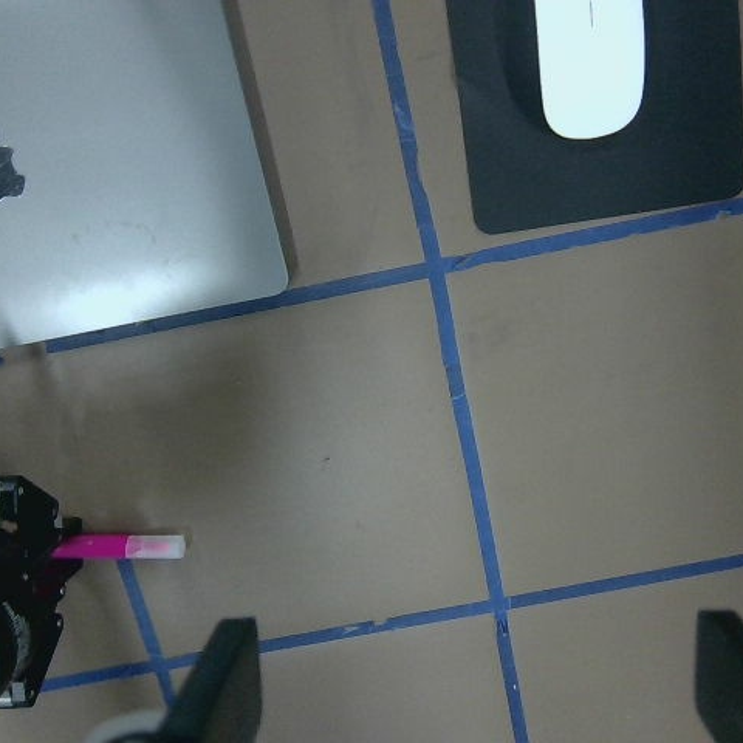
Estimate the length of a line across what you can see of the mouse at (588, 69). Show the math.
Real size ≈ 5.9 cm
Edges: (539, 69), (644, 69)
Apparent size = 644 − 539 = 105 px
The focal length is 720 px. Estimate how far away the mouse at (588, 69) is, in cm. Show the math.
Distance = focal length × real size ÷ apparent size = 720 × 5.9 ÷ 105 = 40.5 cm
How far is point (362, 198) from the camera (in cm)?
43.2
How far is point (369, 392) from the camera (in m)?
0.463
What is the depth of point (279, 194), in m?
0.430
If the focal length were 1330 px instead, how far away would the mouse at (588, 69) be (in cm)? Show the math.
Distance = focal length × real size ÷ apparent size = 1330 × 5.9 ÷ 105 = 74.7 cm
